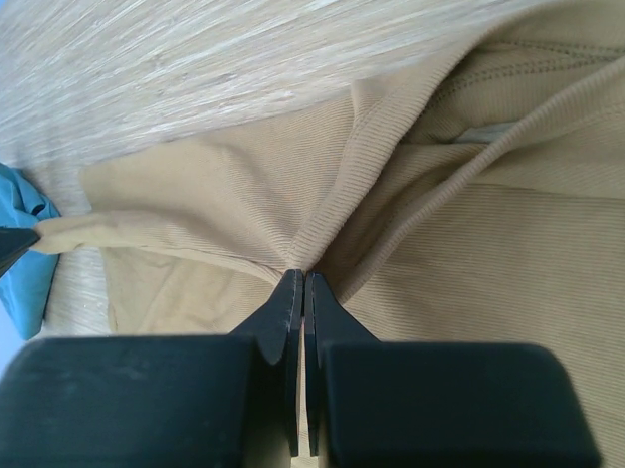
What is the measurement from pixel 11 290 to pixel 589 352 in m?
0.630

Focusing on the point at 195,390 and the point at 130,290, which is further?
the point at 130,290

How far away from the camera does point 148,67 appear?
328mm

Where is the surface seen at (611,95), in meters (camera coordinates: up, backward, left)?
(0.049, -0.139, -0.106)

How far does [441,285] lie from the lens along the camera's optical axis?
0.625 feet

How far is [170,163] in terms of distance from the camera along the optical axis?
311 millimetres

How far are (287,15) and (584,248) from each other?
197mm

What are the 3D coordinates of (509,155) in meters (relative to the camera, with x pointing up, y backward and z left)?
(0.033, -0.163, -0.082)

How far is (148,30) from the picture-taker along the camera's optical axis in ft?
1.057

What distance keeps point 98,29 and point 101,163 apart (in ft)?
0.415

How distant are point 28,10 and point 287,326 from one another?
59.1 centimetres

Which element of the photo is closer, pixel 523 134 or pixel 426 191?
pixel 523 134

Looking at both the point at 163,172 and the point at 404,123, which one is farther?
the point at 163,172

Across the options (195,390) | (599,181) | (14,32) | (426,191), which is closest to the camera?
(195,390)

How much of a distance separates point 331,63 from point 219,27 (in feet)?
0.336

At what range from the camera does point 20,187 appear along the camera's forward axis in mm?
501

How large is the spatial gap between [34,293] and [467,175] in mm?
571

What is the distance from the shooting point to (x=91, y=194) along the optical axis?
1.321ft

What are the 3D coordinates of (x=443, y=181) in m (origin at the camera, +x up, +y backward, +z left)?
(0.024, -0.178, -0.059)

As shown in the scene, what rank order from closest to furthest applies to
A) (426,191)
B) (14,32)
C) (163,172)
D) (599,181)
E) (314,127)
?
(599,181) → (426,191) → (314,127) → (163,172) → (14,32)

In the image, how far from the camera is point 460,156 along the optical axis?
172 millimetres

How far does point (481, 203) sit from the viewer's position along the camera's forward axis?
175 millimetres

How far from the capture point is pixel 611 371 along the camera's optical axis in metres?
0.152
